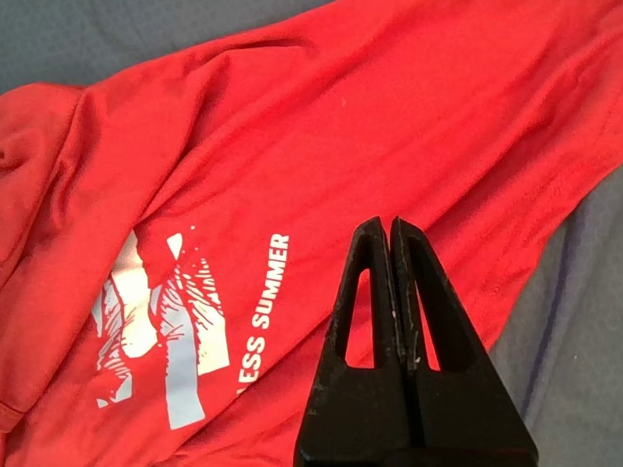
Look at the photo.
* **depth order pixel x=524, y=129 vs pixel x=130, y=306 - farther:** pixel x=130, y=306
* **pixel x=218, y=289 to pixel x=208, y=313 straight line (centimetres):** 1.7
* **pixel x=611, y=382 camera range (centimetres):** 25.3
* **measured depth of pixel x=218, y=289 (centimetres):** 28.6
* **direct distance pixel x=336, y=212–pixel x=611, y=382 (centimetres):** 20.1
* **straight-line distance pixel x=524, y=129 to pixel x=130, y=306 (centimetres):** 27.2
